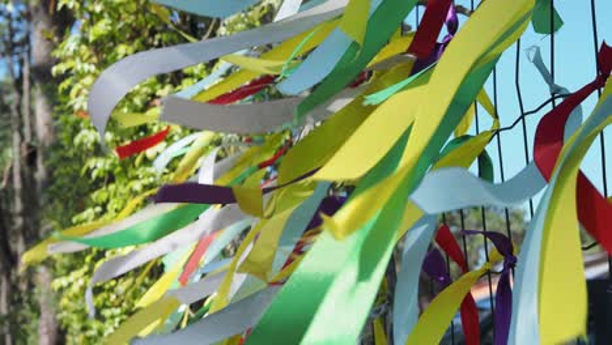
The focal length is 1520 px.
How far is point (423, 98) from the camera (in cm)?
147.6
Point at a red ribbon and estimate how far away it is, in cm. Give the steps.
Position in the image: (243, 90)
Endpoints: (211, 103), (273, 77)
Apparent size = √((273 − 211)² + (103 − 77)²) = 67 px
Physical size ≈ 9.2 cm
Distance from the camera = focal length × physical size / apparent size = 1520 × 9.2 / 67 = 208.7 cm
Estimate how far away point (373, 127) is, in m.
1.472
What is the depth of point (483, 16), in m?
1.501
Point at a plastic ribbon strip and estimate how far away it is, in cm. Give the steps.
Position in the image: (141, 144)
Endpoints: (118, 154), (169, 131)
Apparent size = √((169 − 118)² + (154 − 131)²) = 56 px
Physical size ≈ 8.6 cm
Distance from the camera = focal length × physical size / apparent size = 1520 × 8.6 / 56 = 233.4 cm
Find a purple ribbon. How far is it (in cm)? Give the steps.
Position in the image: (208, 192)
Endpoints: (153, 197), (315, 171)
Apparent size = √((315 − 153)² + (197 − 171)²) = 164 px
Physical size ≈ 17.1 cm
Distance from the camera = focal length × physical size / apparent size = 1520 × 17.1 / 164 = 158.5 cm
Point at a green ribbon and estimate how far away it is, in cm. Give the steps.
Position in the image: (144, 229)
Endpoints: (59, 238), (207, 208)
Apparent size = √((207 − 59)² + (238 − 208)²) = 151 px
Physical size ≈ 17.8 cm
Distance from the camera = focal length × physical size / apparent size = 1520 × 17.8 / 151 = 179.2 cm
